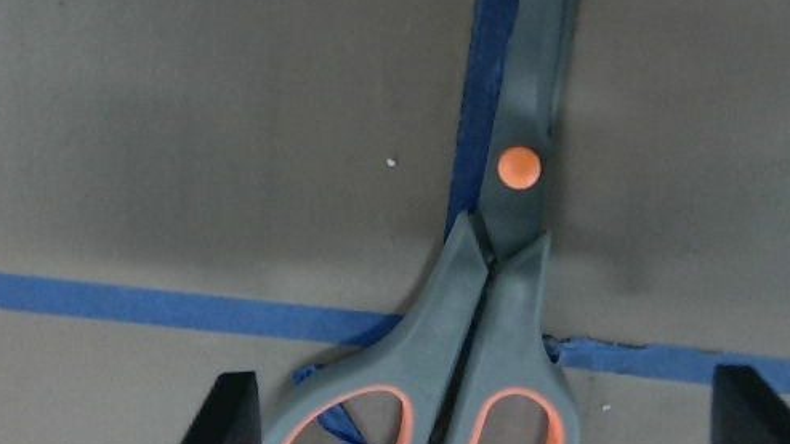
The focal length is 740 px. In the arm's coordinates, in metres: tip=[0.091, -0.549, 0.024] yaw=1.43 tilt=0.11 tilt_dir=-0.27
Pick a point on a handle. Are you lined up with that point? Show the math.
Handle: at (508, 364)
Spot straight below the gripper: (472, 325)
Gap right in the image: about 0.010 m
Gap up in the image: about -0.011 m
Image right, in the arm's axes = (cos(yaw), sin(yaw)) = (cos(1.43), sin(1.43)) = (0.140, 0.990)
Image up, in the arm's axes = (-sin(yaw), cos(yaw)) = (-0.990, 0.140)
Move = gap right * image right + gap up * image up = 0.010 * (0.140, 0.990) + (-0.011) * (-0.990, 0.140) = (0.012, 0.008) m
New position = tip + move = (0.091, -0.549) + (0.012, 0.008) = (0.103, -0.541) m
Length of the move = sqrt(0.012^2 + 0.008^2) = 0.014 m
Lined up (within 0.02 m)? 0.014 < 0.02, so yes
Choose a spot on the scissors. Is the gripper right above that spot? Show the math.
Scissors: at (467, 351)
Spot straight below the gripper: (472, 325)
Gap right in the image: about -0.001 m
Gap up in the image: about -0.008 m
Image right, in the arm's axes = (cos(yaw), sin(yaw)) = (cos(1.43), sin(1.43)) = (0.140, 0.990)
Image up, in the arm's axes = (-sin(yaw), cos(yaw)) = (-0.990, 0.140)
Move = gap right * image right + gap up * image up = -0.001 * (0.140, 0.990) + (-0.008) * (-0.990, 0.140) = (0.008, -0.002) m
New position = tip + move = (0.091, -0.549) + (0.008, -0.002) = (0.099, -0.551) m
Length of the move = sqrt(0.008^2 + (-0.002)^2) = 0.008 m
Lined up (within 0.02 m)? 0.008 < 0.02, so yes
